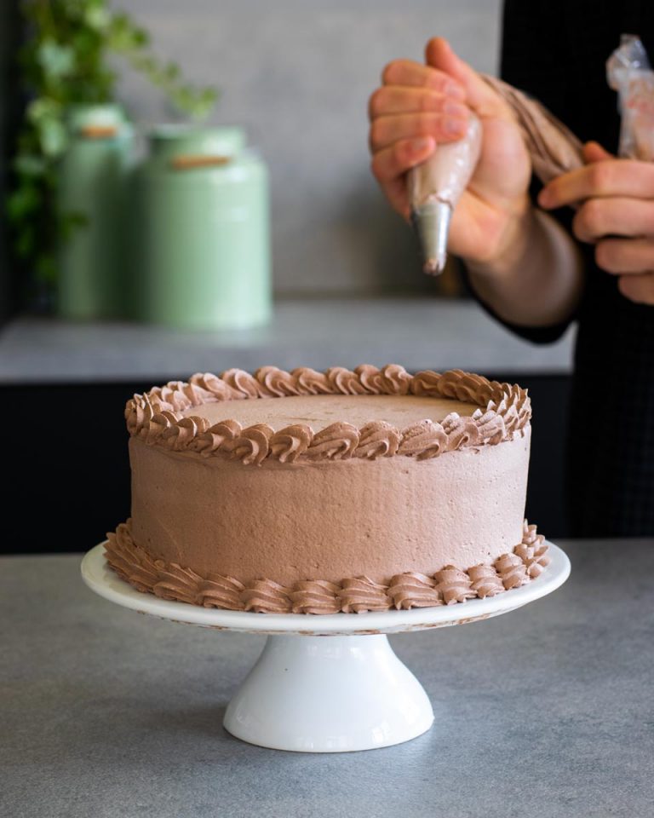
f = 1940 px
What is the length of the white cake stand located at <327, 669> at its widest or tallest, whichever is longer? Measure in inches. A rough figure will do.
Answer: 10 in.
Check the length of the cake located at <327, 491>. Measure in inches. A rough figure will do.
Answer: 8 in.
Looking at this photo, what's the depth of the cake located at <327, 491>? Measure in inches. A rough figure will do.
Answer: 40 in.
